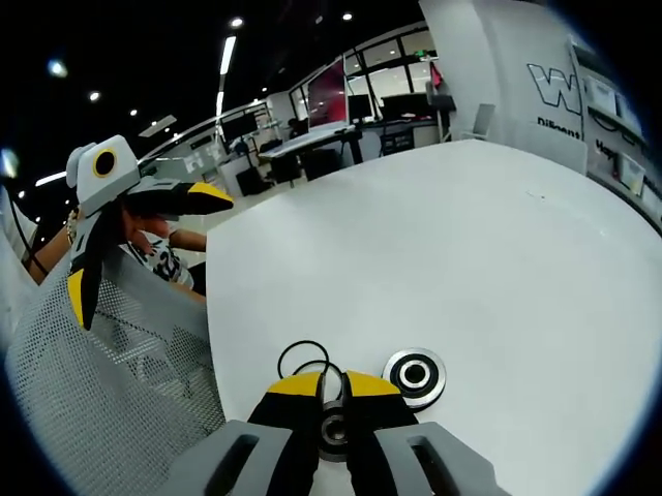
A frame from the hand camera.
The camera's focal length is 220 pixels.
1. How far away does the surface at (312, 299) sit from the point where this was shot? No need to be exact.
22 centimeters
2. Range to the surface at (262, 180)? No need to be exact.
309 centimeters
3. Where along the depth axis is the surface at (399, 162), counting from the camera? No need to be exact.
55 centimeters
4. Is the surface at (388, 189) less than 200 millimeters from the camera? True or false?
false
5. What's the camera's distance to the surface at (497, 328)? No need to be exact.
14 centimeters
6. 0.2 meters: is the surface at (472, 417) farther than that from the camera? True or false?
false
